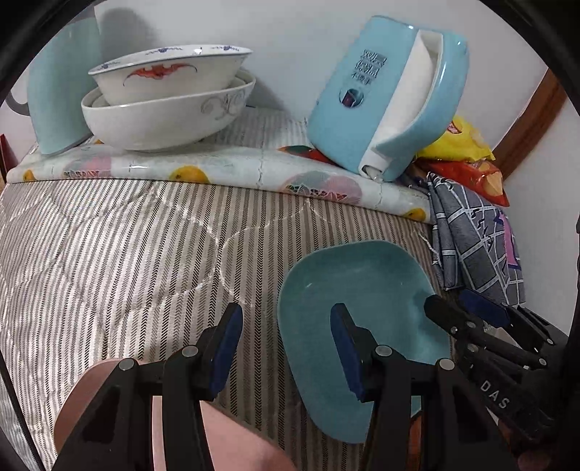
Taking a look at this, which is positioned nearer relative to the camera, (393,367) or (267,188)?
(393,367)

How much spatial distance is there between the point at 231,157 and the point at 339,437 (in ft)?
0.73

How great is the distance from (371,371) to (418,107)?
0.646 feet

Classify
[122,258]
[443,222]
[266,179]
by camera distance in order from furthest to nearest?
[443,222], [266,179], [122,258]

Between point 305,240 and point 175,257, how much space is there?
0.353 ft

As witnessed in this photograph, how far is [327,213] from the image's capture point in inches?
8.37

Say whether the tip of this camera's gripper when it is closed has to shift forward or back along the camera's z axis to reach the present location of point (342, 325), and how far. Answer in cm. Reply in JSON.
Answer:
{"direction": "back", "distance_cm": 3.6}

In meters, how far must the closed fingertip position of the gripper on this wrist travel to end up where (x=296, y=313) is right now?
0.01

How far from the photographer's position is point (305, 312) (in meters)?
0.15

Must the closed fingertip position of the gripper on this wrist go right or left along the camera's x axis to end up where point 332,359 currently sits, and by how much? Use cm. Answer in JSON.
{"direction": "right", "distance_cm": 3.2}

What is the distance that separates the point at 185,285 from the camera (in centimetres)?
14.6

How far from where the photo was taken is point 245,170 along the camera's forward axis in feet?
0.59

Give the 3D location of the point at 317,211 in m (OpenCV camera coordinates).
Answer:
(0.030, -0.039, 0.211)

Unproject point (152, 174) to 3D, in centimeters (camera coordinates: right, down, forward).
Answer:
(-12.2, -7.0, 16.6)

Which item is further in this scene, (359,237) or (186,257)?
(359,237)

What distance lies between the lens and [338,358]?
141 millimetres

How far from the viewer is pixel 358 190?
8.03 inches

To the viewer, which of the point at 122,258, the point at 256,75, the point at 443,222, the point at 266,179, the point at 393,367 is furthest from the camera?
the point at 256,75

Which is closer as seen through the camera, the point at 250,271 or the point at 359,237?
the point at 250,271

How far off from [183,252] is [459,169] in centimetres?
39.0

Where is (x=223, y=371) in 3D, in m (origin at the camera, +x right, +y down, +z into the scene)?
(-0.025, 0.046, 0.075)

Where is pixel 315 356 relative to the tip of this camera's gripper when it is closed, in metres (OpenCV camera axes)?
(0.019, 0.035, 0.006)

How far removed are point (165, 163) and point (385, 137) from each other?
0.671 ft

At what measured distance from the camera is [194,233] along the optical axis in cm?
16.7

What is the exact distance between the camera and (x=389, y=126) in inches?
6.73

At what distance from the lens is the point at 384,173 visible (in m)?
0.23

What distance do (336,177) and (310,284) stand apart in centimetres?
10.8
